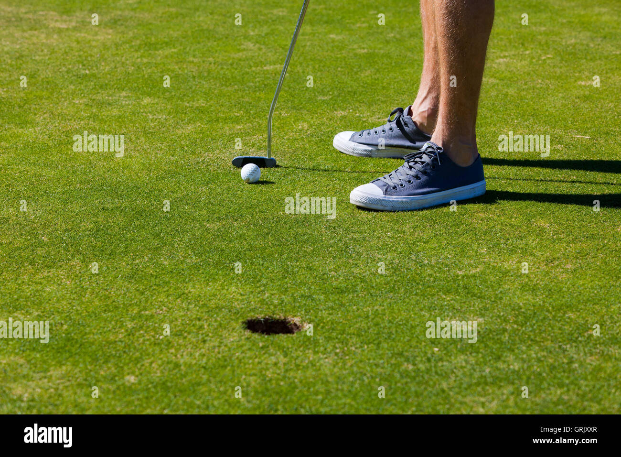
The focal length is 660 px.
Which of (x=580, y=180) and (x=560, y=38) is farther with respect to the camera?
(x=560, y=38)

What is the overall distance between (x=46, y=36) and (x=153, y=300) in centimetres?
432

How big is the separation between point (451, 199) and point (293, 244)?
2.79 ft

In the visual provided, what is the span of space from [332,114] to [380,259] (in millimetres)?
1784

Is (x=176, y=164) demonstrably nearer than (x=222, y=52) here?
Yes

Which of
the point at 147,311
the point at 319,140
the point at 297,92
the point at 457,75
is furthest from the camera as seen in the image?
the point at 297,92

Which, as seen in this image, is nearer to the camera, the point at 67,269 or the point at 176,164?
the point at 67,269

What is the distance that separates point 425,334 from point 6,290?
1.46 meters

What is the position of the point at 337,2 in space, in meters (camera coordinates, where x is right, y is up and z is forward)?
(0.28, 2.33, 6.84)

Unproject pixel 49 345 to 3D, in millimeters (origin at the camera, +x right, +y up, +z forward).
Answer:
(-793, -356, 2016)

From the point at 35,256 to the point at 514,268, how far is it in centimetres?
181

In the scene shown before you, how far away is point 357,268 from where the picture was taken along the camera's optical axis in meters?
2.45

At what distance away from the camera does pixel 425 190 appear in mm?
3021

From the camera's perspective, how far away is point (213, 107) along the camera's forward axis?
4219 mm

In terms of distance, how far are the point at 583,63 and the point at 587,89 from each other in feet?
2.12

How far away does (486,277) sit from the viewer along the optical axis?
7.80 ft

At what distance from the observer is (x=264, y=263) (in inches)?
97.5

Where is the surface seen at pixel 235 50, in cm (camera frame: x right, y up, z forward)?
(-61, 144, 538)

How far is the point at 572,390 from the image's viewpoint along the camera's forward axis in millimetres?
1798

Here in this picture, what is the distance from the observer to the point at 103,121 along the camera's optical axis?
3973 millimetres

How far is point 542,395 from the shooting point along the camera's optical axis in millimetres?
1786

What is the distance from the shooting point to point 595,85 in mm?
4547

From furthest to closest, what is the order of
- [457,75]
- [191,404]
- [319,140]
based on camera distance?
[319,140] > [457,75] > [191,404]
